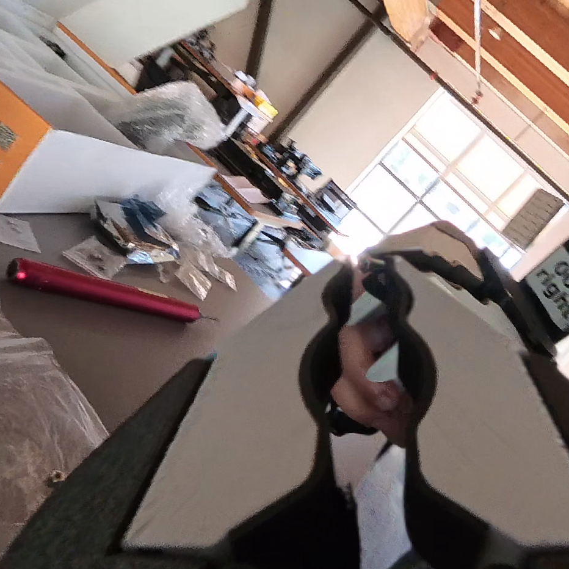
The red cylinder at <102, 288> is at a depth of 42.6 centimetres.
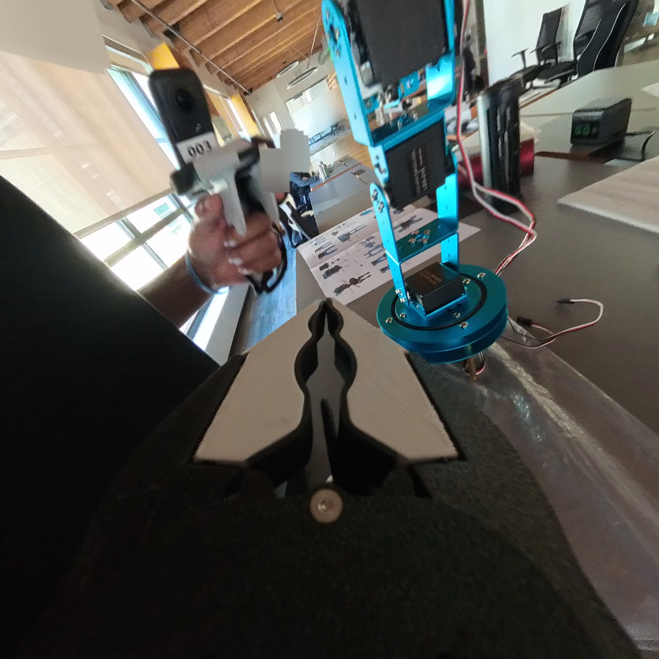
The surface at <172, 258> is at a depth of 292.6 centimetres.
